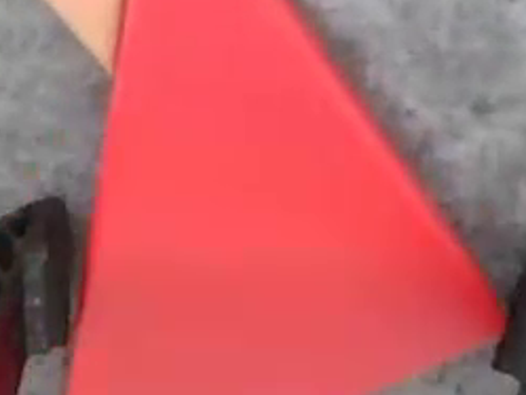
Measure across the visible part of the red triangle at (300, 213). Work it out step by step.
Physical span ≈ 4.0 cm
Endpoints: (99, 183), (454, 236)
Apparent span = sqrt((454 - 99)^2 + (236 - 183)^2) = 359 px
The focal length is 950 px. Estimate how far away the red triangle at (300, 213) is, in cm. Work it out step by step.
Depth = focal length * physical span / apparent span = 950 * 4.0 / 359 = 10.6 cm
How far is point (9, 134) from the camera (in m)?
0.11
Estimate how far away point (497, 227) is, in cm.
10.9
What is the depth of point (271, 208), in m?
0.10
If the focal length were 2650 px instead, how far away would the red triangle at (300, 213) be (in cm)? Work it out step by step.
Depth = focal length * physical span / apparent span = 2650 * 4.0 / 359 = 29.5 cm
